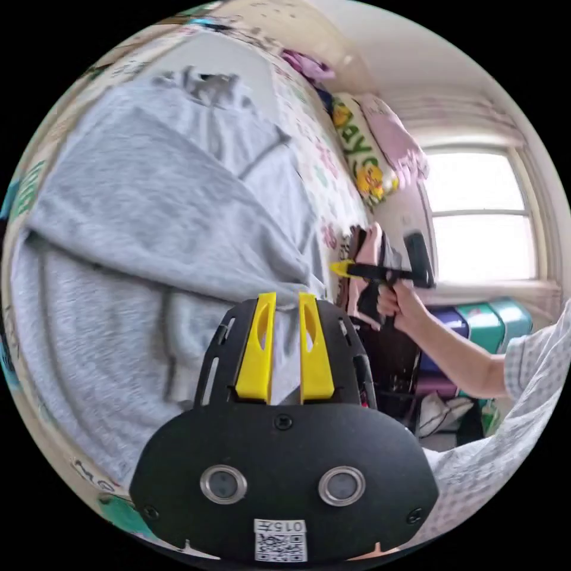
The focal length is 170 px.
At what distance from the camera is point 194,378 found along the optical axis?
0.189 meters

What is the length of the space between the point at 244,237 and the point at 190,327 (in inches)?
6.33

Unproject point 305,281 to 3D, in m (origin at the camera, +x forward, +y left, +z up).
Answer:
(0.353, -0.037, 0.023)

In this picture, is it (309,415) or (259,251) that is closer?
(309,415)

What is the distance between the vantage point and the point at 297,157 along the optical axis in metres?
0.412

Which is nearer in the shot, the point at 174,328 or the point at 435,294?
the point at 174,328

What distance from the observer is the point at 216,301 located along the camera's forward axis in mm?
222

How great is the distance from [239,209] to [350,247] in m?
0.514

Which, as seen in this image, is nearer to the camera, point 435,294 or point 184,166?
point 184,166

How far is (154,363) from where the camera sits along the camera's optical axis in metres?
0.153

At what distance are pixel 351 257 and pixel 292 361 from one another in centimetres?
46.1

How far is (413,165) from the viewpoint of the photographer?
2.476ft

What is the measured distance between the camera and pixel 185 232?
18.9cm

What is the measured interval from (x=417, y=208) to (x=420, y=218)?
10.3 cm

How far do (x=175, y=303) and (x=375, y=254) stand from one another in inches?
25.01

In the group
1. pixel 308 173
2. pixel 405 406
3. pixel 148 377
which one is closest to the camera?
pixel 148 377

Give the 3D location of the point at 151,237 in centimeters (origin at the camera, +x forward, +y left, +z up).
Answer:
(15.6, 16.6, 6.6)

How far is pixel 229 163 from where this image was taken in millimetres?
242

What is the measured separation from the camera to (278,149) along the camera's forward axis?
0.343 meters

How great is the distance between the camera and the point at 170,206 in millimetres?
172

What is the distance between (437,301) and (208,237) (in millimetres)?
1657

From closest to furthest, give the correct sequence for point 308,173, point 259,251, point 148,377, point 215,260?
point 148,377, point 215,260, point 259,251, point 308,173

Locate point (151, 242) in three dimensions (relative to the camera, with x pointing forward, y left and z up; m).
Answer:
(0.156, 0.165, 0.059)
